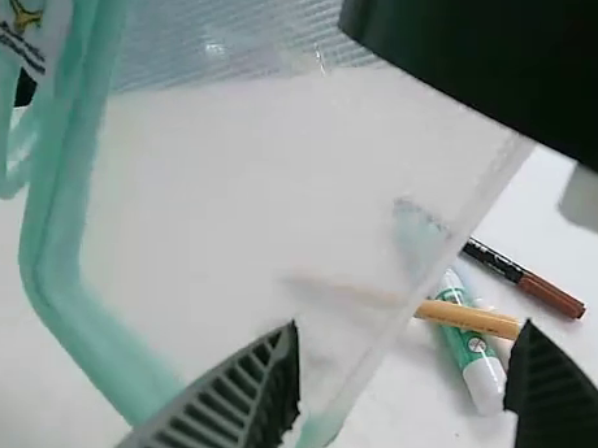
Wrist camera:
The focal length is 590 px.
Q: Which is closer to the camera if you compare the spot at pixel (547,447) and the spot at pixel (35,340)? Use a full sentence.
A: Of the spot at pixel (547,447) and the spot at pixel (35,340), nearest the camera position is the spot at pixel (547,447).
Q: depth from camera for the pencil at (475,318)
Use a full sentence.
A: Looking through the camera, the pencil at (475,318) is about 28.8 cm away.
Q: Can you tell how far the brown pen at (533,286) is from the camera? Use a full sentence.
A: The brown pen at (533,286) has a depth from the camera of 32.5 cm.
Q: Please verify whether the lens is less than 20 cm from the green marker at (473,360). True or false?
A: false
